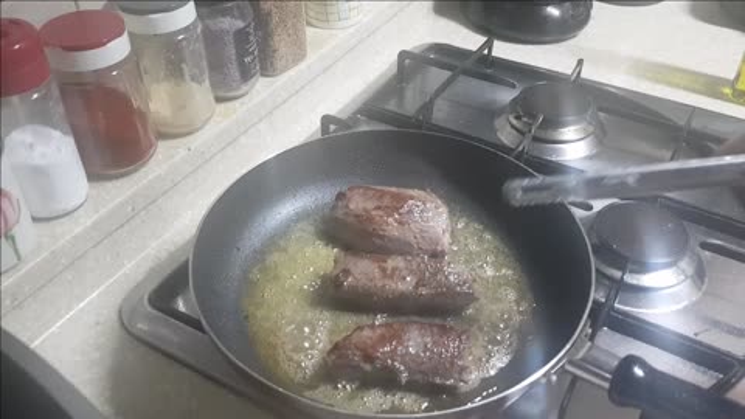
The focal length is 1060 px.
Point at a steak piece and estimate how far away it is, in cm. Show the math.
Position in the image: (405, 356)
Edge pixels: (328, 353), (471, 359)
Span in the image = √((471 - 328)² + (359 - 353)²) = 143 px
Physical span ≈ 8.8 cm
Distance = focal length × physical span / span in the image = 1060 × 8.8 / 143 = 65.2 cm
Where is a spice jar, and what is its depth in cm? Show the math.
Position in the image: (100, 90)
Edge pixels: (75, 11), (126, 173)
Span in the image = √((126 - 75)² + (173 - 11)²) = 170 px
Physical span ≈ 11.6 cm
Distance = focal length × physical span / span in the image = 1060 × 11.6 / 170 = 72.3 cm
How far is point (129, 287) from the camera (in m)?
0.734
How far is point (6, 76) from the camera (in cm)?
66.2
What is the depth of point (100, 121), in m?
0.740
